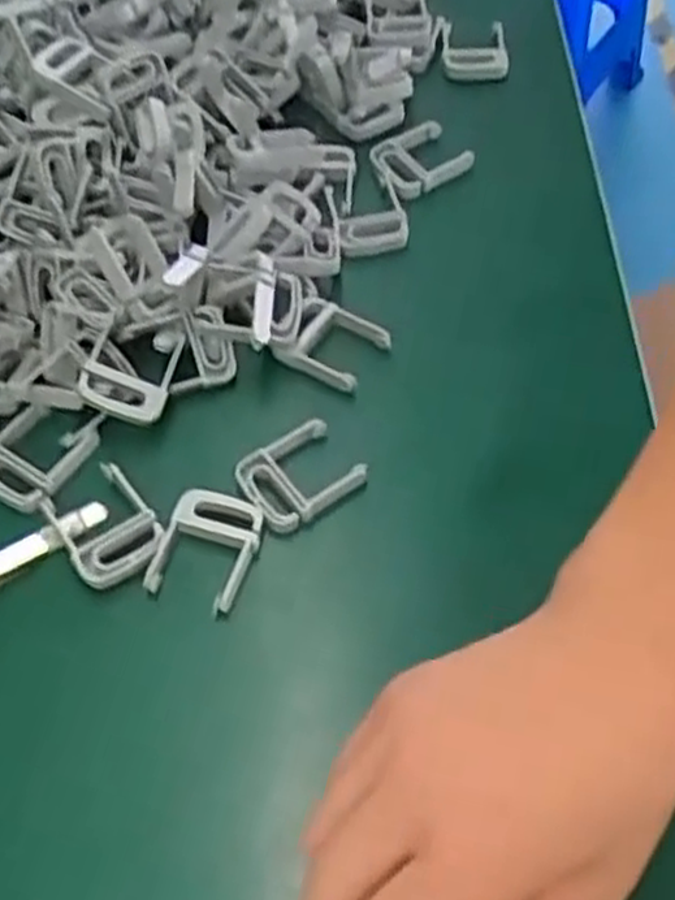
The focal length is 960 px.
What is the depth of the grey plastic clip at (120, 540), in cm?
40.9
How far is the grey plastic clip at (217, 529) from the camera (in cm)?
40.5
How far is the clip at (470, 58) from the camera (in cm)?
58.5
